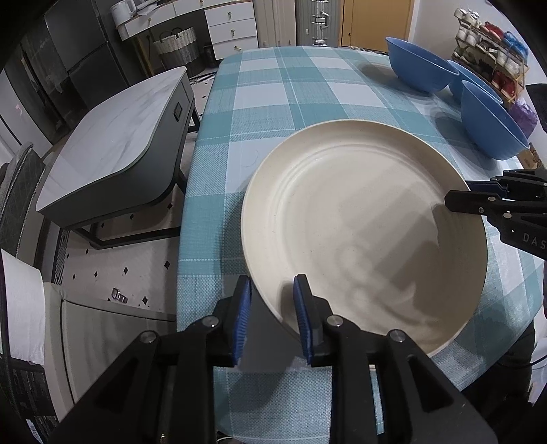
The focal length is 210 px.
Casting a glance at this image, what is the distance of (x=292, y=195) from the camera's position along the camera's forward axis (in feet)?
0.53

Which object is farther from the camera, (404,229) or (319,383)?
(404,229)

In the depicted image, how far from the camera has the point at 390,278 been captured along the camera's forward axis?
5.18 inches

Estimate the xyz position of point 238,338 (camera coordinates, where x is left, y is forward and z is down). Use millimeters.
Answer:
(13, 72, 43)

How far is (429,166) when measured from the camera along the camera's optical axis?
0.15 m

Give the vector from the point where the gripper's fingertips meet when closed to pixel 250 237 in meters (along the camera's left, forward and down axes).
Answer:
(0.013, 0.001, -0.029)

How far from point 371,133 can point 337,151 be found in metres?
0.04

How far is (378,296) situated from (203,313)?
0.13 metres

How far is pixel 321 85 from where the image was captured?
0.916 ft

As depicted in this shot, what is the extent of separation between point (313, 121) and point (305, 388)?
10.71 inches

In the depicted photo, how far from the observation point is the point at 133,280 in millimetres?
601

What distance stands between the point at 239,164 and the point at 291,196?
0.252ft

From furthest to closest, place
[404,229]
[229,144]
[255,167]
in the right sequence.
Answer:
[229,144]
[255,167]
[404,229]

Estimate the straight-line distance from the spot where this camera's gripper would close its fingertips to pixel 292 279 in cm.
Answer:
1.4

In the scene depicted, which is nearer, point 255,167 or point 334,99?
point 255,167

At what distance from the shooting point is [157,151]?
424mm

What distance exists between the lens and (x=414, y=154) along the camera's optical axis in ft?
0.51

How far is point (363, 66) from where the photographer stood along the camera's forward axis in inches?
12.93

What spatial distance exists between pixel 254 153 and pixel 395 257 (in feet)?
0.55

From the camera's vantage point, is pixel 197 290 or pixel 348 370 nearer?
pixel 348 370

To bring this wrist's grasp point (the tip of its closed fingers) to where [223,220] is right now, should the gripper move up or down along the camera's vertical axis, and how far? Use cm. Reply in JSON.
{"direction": "up", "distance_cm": 4.1}

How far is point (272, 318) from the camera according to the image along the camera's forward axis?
0.455 ft

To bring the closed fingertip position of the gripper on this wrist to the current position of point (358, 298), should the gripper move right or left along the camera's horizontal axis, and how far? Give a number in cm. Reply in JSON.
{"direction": "right", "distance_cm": 5.8}

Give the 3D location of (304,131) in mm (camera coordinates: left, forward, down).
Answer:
(-27, 162, -81)

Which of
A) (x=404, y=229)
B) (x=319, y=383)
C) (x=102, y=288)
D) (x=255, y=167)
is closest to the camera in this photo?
(x=319, y=383)

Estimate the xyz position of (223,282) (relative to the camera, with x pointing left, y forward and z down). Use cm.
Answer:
(3.7, 15.3, 4.2)

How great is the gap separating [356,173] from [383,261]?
7.8 centimetres
